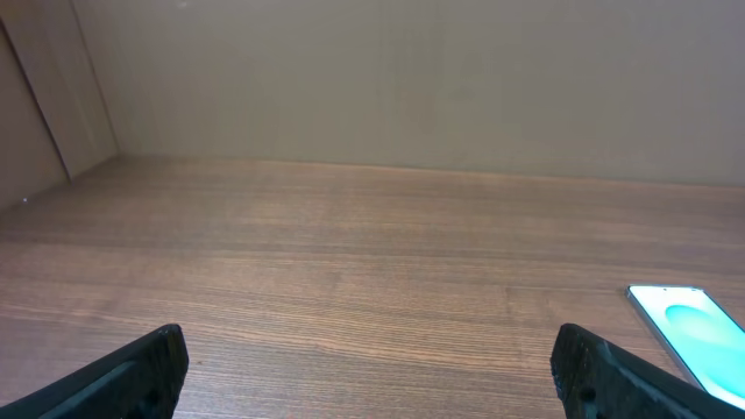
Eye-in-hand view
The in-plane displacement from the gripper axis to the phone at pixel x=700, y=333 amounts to 0.27 m to the right and 0.16 m down.
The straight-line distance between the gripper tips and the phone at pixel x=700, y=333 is 0.35 m.
